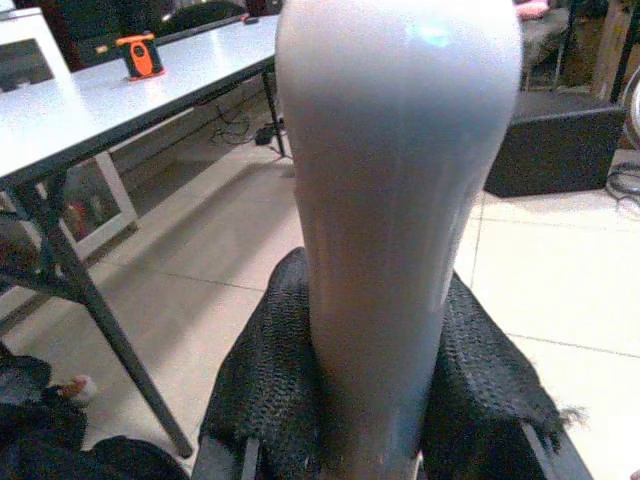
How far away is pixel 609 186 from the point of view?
4.581 feet

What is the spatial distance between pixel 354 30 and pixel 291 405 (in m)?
0.052

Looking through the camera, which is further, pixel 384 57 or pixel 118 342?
pixel 118 342

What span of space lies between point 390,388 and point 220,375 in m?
0.028

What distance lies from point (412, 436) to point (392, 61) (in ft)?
0.191

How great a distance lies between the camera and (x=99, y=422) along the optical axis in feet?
3.120

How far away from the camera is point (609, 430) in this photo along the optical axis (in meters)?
0.753

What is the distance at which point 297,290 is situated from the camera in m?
0.070

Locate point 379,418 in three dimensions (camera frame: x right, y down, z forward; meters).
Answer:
(0.009, 0.028, 0.064)

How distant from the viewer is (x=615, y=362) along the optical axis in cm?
85.8

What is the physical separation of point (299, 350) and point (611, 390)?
3.232 feet

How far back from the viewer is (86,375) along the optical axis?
1010mm

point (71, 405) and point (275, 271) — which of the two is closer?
point (275, 271)

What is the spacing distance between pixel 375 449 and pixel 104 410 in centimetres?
111.5

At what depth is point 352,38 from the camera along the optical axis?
56 mm

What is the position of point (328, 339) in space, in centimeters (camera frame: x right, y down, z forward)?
(0.1, 1.4, 5.8)

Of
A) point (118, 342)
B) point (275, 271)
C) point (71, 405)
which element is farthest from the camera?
point (71, 405)

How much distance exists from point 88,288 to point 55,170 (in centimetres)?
19.8

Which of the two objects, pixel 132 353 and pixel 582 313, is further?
pixel 582 313

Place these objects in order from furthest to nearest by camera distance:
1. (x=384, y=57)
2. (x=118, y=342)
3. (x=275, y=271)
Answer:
(x=118, y=342)
(x=275, y=271)
(x=384, y=57)

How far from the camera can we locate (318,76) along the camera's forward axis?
57mm

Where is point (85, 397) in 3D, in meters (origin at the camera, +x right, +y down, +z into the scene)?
(-0.573, 0.376, 0.976)

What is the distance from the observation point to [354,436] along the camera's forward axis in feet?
0.219
